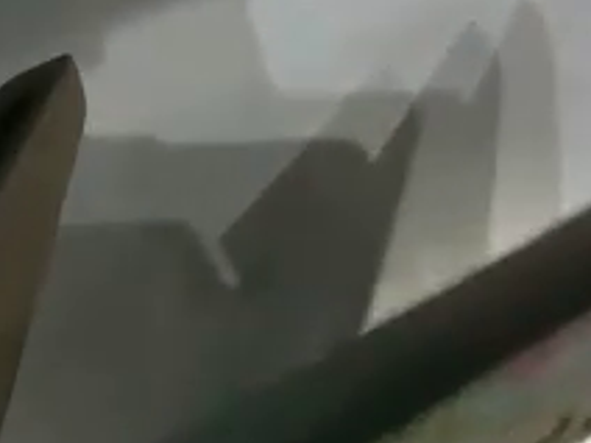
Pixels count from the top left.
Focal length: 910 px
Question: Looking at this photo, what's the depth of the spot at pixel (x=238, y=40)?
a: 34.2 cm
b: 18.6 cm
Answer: b: 18.6 cm

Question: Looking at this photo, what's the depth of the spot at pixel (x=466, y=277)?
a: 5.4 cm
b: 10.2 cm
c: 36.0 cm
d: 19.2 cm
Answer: d: 19.2 cm

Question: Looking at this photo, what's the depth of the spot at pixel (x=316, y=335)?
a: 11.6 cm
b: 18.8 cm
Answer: b: 18.8 cm

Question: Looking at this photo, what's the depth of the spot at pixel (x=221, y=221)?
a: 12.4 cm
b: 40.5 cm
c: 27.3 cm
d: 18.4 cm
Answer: d: 18.4 cm

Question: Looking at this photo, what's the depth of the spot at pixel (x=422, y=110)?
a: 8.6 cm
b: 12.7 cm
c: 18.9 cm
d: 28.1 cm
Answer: c: 18.9 cm

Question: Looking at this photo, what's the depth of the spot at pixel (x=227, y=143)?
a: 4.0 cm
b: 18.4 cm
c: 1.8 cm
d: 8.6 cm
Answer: b: 18.4 cm

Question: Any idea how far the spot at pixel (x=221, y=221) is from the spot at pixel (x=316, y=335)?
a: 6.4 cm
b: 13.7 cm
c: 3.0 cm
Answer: c: 3.0 cm

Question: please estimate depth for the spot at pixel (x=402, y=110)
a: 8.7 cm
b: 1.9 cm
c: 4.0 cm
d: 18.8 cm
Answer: d: 18.8 cm

